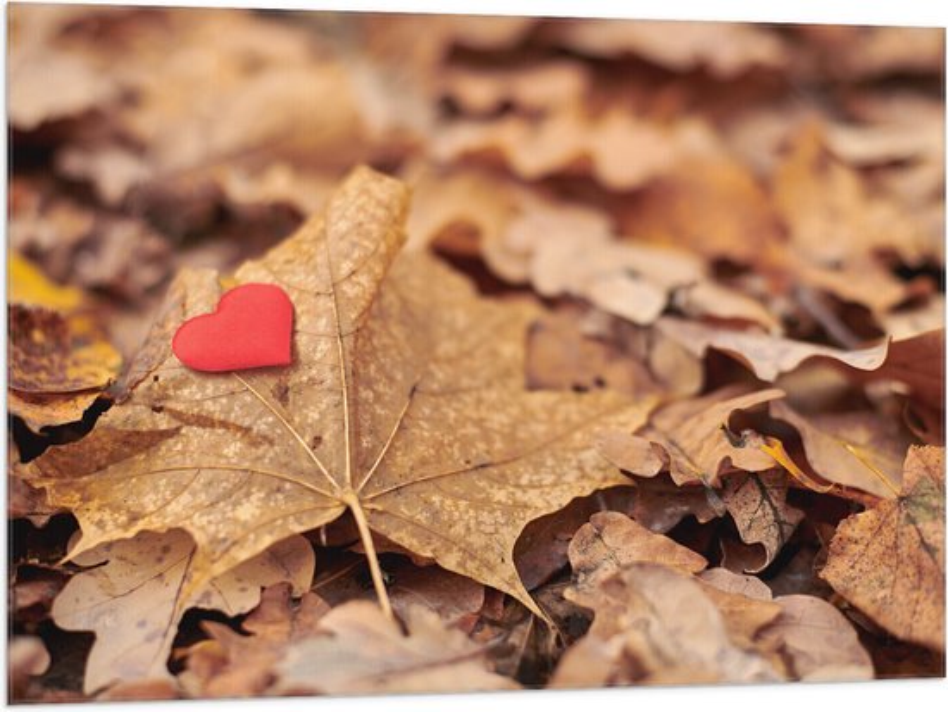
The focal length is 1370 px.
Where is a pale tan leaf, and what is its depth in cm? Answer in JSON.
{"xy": [159, 599], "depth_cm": 31.0}
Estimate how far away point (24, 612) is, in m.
0.309
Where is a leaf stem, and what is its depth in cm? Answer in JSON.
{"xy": [369, 552], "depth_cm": 30.0}
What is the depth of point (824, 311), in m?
0.427
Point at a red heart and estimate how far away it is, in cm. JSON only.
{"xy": [238, 331], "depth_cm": 32.8}
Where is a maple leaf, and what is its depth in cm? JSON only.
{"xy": [345, 418], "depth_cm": 32.3}
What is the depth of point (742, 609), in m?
0.307
